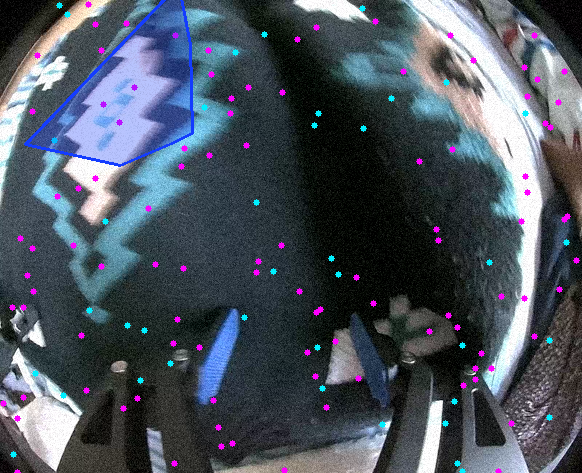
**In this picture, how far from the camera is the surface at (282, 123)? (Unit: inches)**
The depth is 4.0 inches.

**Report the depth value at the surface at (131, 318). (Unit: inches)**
Roughly 4.2 inches from the viewpoint.

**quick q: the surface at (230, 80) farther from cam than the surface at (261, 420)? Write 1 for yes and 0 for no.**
0

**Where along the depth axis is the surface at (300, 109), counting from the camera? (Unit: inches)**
3.9 inches.

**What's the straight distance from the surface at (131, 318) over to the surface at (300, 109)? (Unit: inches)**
It's about 6.1 inches.

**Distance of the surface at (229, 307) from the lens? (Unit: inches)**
I'd estimate 4.3 inches.

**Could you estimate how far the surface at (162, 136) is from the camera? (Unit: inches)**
Roughly 3.7 inches from the viewpoint.

